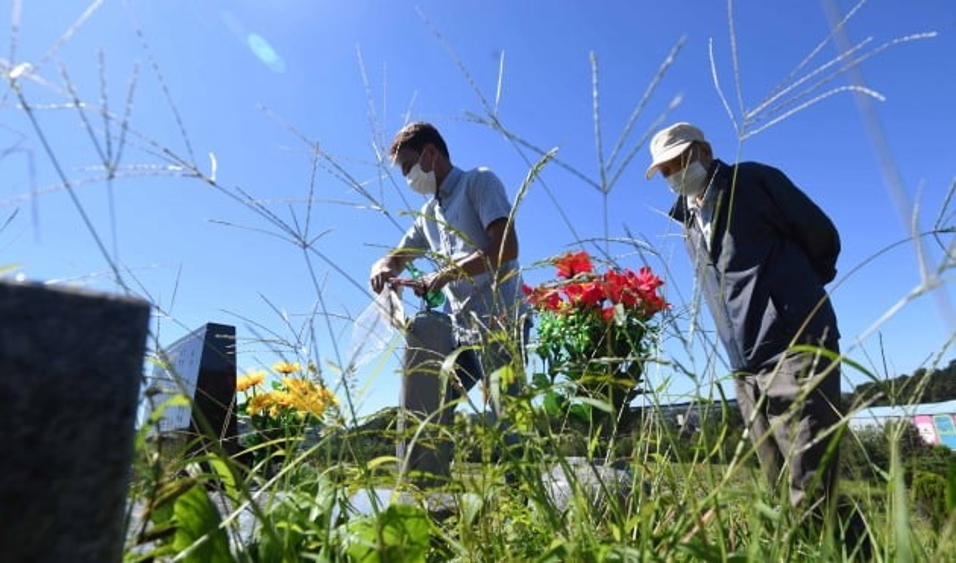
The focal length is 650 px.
the man in dark jacket at <765, 302> z distance from camera (feet): 7.6
the dark gray jacket at <764, 263> z distance from camera (feet): 7.7
the spot at <0, 327> z distance from camera (feet): 2.2
the spot at <32, 363> z distance from camera (feet): 2.2
the spot at <32, 395> z distance from camera (feet): 2.2
the spot at <789, 314> z distance from camera (feet): 7.4
distance the dark gray jacket at <764, 263> to the spot at <0, 327> (feet): 7.4
